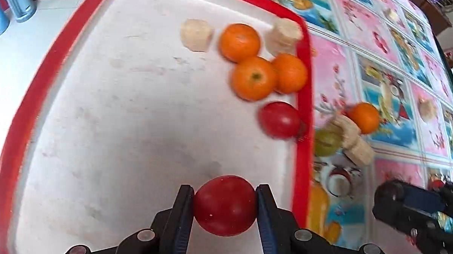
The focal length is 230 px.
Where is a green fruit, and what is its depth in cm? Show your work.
Pixel: (328, 141)
Endpoints: (327, 156), (328, 129)
Size in pixels = √((328 − 327)² + (156 − 129)²) = 27 px
Actual size ≈ 2.3 cm
Depth = focal length × actual size ÷ size in pixels = 230 × 2.3 ÷ 27 = 19.6 cm
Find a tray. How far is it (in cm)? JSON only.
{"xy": [125, 116], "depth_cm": 15.8}
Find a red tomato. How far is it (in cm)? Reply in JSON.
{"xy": [226, 201], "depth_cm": 10.6}
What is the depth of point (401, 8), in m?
0.430
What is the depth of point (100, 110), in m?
0.153
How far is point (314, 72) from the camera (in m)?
0.238
